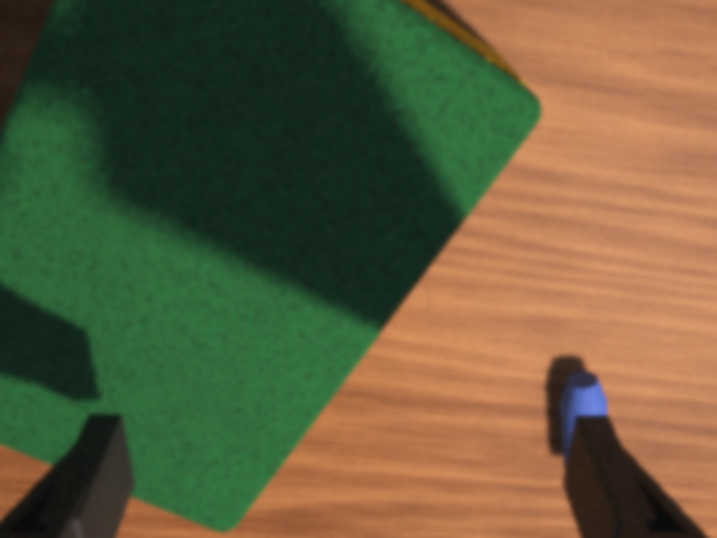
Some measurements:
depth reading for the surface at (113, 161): 12 cm
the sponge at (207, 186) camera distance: 12 cm
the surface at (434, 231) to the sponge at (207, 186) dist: 4 cm
